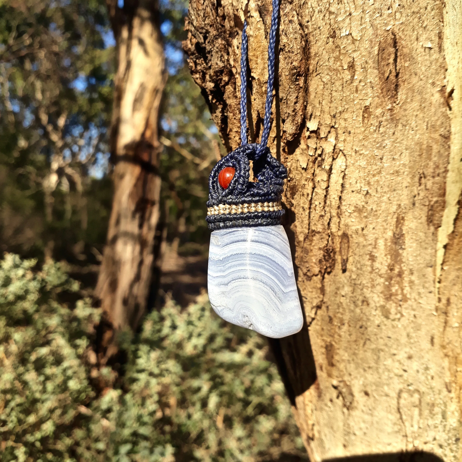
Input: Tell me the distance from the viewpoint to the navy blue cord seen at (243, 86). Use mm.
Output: That's 144 mm.
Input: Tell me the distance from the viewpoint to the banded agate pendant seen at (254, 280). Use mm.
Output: That's 151 mm.
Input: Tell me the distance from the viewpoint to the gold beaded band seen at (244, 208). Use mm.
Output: That's 148 mm.
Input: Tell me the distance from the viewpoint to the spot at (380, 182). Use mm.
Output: That's 138 mm.
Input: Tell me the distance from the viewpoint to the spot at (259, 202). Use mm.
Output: That's 145 mm.
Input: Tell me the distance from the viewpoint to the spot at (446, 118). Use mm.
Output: That's 126 mm.
